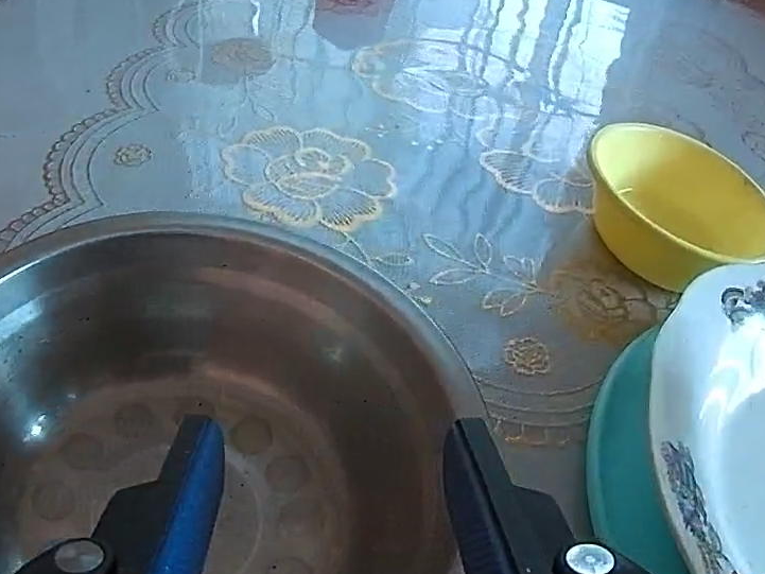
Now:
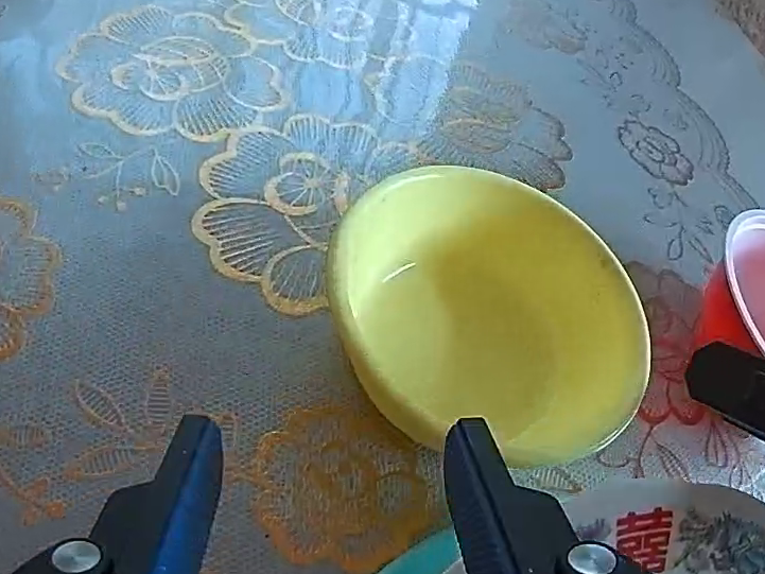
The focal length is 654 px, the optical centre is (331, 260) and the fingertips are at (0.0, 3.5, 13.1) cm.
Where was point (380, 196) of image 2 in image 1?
[611, 134]
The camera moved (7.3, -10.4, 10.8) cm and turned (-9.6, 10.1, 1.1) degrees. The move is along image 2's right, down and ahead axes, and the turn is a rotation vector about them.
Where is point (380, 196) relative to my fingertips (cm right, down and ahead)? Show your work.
In image 1: (611, 134)
Lens distortion: too large to triangulate
Depth by eye ≈ 22.0 cm
Right of the camera = (x − centre x) × depth ÷ focal length = (380 − 331) × 22.0 ÷ 654 = 1.6 cm
Down from the camera = (y − centre y) × depth ÷ focal length = (196 − 260) × 22.0 ÷ 654 = -2.2 cm
From the fingertips = (right, down, depth) − fingertips = (1.6, -2.2, 22.0) − (0.0, 3.5, 13.1) = (1.6, -5.7, 8.9) cm
If I closed now, would that point be between the fingertips? no
